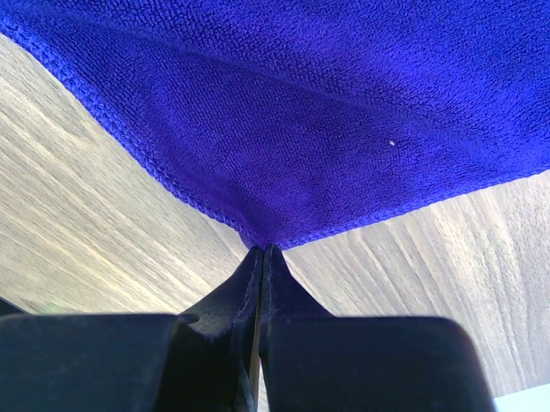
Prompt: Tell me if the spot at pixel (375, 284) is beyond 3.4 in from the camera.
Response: Yes

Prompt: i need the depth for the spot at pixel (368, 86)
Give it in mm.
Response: Roughly 124 mm

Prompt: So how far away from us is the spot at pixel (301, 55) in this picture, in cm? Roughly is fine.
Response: Roughly 12 cm

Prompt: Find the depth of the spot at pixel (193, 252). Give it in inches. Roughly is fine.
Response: Roughly 7 in

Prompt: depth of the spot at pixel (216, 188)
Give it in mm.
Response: Roughly 145 mm

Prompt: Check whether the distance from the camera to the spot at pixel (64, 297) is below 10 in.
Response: Yes

